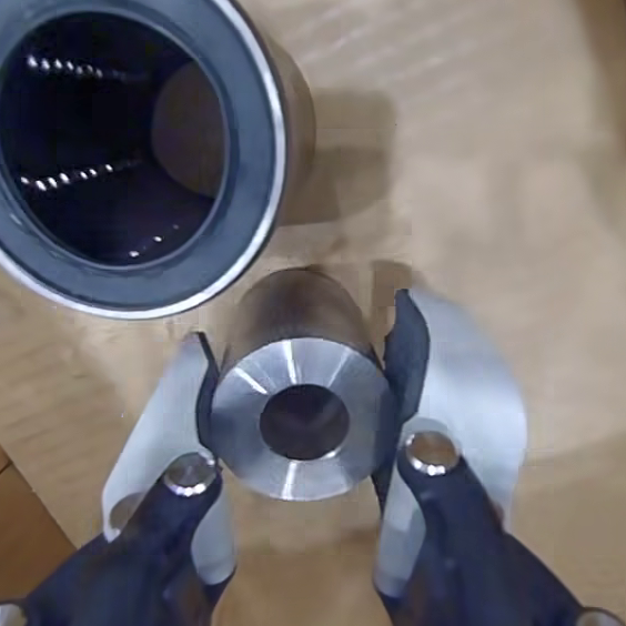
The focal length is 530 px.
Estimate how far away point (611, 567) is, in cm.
17.6
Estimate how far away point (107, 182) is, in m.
0.102
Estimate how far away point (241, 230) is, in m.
0.073
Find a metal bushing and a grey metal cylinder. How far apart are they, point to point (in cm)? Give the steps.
Metal bushing: pixel (121, 138), depth ≈ 11.3 cm
Grey metal cylinder: pixel (303, 406), depth ≈ 10.3 cm
Difference across the image ≈ 6.9 cm
Depth difference = 11.3 − 10.3 = 1.0 cm
Straight-line distance = √(difference across the image² + depth difference²) = √(6.9² + 1.0²) = 7.0 cm
